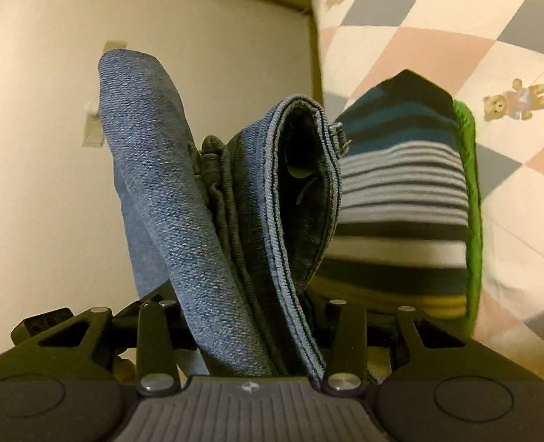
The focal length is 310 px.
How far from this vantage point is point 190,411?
0.164ft

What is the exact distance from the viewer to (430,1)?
28.6 centimetres

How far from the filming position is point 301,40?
145.3 cm

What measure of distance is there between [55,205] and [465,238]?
1253 millimetres

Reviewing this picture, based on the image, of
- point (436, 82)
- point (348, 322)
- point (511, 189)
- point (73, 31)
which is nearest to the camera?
point (348, 322)

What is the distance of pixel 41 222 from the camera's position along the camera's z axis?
972mm

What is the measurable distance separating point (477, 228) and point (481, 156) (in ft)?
0.24

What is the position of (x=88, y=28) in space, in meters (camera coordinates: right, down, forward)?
(-0.800, -0.867, 1.029)

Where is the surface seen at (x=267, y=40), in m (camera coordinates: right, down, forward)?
(-0.009, -0.891, 1.374)

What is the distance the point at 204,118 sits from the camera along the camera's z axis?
1.25 meters

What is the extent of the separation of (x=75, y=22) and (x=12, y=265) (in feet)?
3.60

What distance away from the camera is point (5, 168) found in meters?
0.90

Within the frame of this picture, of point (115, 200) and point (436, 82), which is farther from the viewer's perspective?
point (115, 200)

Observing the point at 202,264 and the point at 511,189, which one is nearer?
the point at 202,264

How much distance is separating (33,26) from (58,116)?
20.68 inches

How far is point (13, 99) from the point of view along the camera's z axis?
2.947 ft

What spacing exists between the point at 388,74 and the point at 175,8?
1298 millimetres

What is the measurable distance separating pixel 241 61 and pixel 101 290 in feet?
3.82

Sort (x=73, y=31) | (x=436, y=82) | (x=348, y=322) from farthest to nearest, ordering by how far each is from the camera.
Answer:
(x=73, y=31), (x=436, y=82), (x=348, y=322)

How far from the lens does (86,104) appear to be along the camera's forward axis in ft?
3.42

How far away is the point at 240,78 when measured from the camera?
132.1cm

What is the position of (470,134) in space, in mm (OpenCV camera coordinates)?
(204, -87, 266)

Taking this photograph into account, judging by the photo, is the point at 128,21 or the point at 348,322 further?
the point at 128,21
